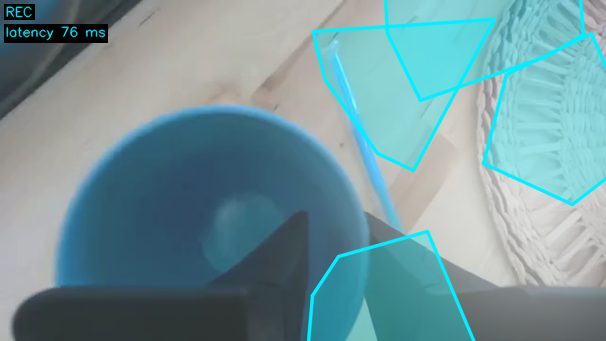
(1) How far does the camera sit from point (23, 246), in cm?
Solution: 16.3 centimeters
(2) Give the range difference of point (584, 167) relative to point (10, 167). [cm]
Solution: 3.9 centimeters
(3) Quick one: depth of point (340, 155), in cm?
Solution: 19.5 centimeters
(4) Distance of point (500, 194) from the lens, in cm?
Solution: 19.7 centimeters
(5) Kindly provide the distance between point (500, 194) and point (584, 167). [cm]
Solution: 7.0 centimeters
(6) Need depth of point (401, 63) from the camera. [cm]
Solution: 21.2 centimeters
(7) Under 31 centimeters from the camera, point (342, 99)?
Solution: Yes
